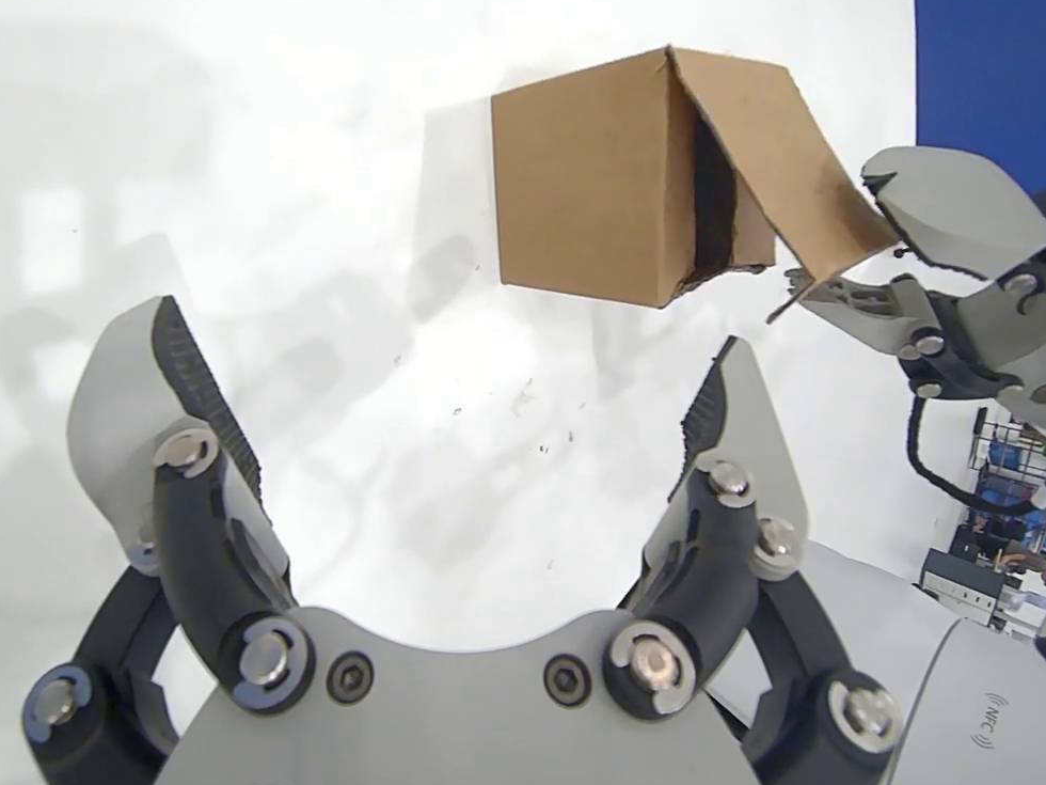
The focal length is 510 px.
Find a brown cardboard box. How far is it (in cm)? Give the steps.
Position in the image: (652, 174)
Opposite edges: (668, 47), (702, 281)
Size in the image = √((702 - 668)² + (281 - 47)²) = 236 px
Real size ≈ 8.2 cm
Distance = focal length × real size / size in the image = 510 × 8.2 / 236 = 17.7 cm
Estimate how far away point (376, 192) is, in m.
0.187
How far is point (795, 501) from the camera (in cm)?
8.2
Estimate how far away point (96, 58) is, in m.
0.131
